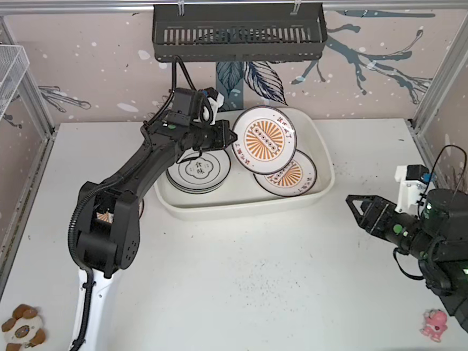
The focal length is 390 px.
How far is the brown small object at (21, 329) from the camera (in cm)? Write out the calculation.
Real span: about 8.8 cm
Opposite edges: (14, 310), (28, 348)
Apparent span = sqrt((28 - 14)^2 + (348 - 310)^2) = 40 px
Distance = focal length * real span / apparent span = 390 * 8.8 / 40 = 85.8 cm
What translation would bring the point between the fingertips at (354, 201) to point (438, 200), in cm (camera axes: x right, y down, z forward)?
5.5, -2.2, -19.5
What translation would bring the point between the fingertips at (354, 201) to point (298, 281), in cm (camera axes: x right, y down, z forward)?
-8.4, 20.3, 13.3
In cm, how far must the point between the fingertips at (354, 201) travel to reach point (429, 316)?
32.1
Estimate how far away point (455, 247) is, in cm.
57.7
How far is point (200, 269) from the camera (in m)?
0.932
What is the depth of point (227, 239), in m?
0.980
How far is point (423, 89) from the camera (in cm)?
117.4
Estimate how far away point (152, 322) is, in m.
0.873
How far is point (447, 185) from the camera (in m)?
1.133
